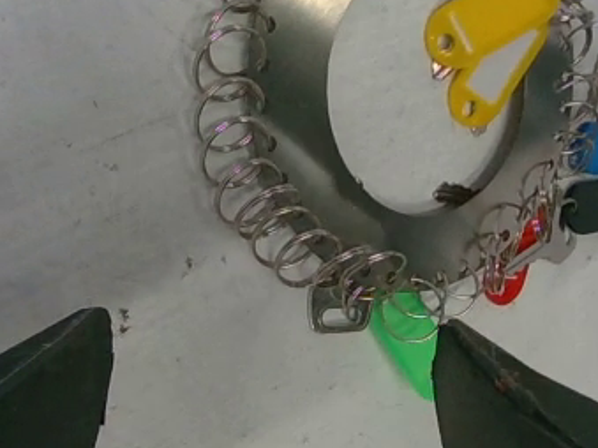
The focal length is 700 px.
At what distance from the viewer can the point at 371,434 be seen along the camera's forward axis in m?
0.257

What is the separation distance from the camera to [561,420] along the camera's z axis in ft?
0.290

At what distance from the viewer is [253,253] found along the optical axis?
0.217 meters

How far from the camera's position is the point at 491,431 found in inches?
4.04

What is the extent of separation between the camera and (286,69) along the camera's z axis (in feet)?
0.694

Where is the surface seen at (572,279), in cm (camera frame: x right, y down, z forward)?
(12.0, 2.5, 30.5)

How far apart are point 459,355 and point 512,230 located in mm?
160

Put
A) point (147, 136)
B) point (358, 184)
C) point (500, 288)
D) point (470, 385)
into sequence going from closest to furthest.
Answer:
1. point (470, 385)
2. point (147, 136)
3. point (358, 184)
4. point (500, 288)

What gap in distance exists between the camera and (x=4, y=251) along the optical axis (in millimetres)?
179

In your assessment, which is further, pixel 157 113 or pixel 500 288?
pixel 500 288

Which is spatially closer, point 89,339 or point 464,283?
point 89,339

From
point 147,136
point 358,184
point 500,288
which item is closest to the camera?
point 147,136

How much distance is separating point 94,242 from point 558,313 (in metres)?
0.207

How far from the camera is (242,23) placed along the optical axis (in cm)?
20.3

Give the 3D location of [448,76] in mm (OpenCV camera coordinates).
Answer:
(53, -52, 249)

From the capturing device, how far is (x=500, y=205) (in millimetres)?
270

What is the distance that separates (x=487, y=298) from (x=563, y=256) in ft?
0.152

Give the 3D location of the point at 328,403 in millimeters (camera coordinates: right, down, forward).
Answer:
(11, 63, 243)

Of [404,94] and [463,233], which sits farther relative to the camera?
[463,233]

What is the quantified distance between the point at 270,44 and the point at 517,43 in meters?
0.097

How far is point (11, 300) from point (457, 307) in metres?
0.164

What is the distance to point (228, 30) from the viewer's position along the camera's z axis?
7.77 inches

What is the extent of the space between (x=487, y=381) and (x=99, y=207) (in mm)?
122
